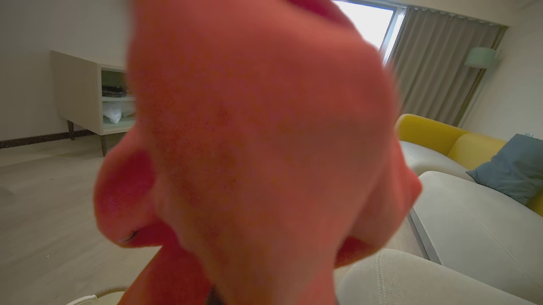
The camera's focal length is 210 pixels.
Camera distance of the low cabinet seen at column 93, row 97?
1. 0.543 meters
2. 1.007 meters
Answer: 2
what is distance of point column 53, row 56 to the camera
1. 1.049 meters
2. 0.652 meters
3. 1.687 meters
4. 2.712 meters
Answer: 1
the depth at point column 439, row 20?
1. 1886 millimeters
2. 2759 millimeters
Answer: 2
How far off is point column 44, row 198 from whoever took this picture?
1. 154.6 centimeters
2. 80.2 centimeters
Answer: 2
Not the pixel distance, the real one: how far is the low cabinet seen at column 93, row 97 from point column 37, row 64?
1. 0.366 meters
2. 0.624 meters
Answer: 1
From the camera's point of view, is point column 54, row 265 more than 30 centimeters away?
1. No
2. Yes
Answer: 2
